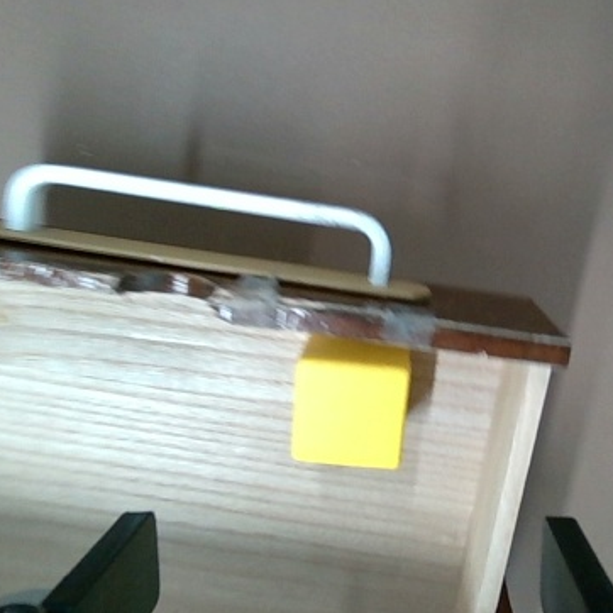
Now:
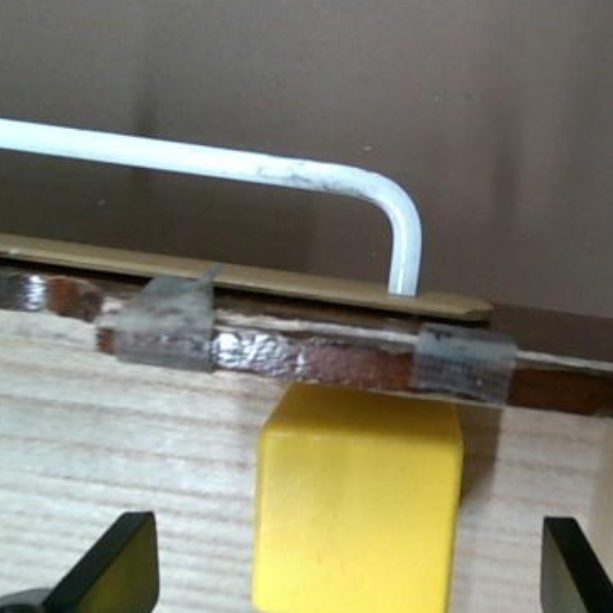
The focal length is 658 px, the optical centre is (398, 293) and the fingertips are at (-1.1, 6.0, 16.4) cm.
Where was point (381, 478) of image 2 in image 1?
[364, 391]
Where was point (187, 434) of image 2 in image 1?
[244, 363]
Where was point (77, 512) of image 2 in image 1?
[173, 410]
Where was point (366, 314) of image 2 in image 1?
[357, 297]
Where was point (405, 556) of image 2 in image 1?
[378, 429]
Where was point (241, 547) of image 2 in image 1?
[275, 433]
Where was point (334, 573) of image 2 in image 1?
[335, 446]
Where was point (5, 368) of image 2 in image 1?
[129, 320]
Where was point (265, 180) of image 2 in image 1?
[300, 219]
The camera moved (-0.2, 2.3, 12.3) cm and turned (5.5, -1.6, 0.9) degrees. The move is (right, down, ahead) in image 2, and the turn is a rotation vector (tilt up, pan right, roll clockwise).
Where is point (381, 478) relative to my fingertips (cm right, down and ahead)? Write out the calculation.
Same point in image 1: (364, 391)
Lens distortion: small, but there's too little parallax to triangulate reliably
Depth ≈ 15.5 cm
Right of the camera = (x - centre x) · depth / focal length = (381 - 398) · 15.5 / 658 = -0.4 cm
Down from the camera = (y - centre y) · depth / focal length = (478 - 293) · 15.5 / 658 = 4.4 cm
Offset = (right, down, depth) - fingertips = (-0.4, 4.4, 15.5) - (-1.1, 6.0, 16.4) = (0.7, -1.6, -0.9) cm
Would closing now pinch that exact spot? maybe
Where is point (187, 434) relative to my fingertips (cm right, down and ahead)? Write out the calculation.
Same point in image 1: (244, 363)
Lens distortion: small
Corrected for the turn = (244, 363) rotated by (-5.5, 1.6, -0.9) degrees = (263, 429)
Parallax in x = 263 - 187 = 76 px
Pixels from centre = 263 - 398 = -135 px
Depth = (focal length · move right - pixels from centre · move ahead) / parallax = (658 · (-0.2) - (-135) · 12.3) / 76 = (-131.6 - (-1660.5)) / 76 = 1528.9 / 76 = 20.1 cm
Right of the camera = (x - centre x) · depth / focal length = (187 - 398) · 20.1 / 658 = -6.4 cm
Down from the camera = (y - centre y) · depth / focal length = (434 - 293) · 20.1 / 658 = 4.3 cm
Offset = (right, down, depth) - fingertips = (-6.4, 4.3, 20.1) - (-1.1, 6.0, 16.4) = (-5.3, -1.7, 3.7) cm
Would closing now pinch that exact spot? no
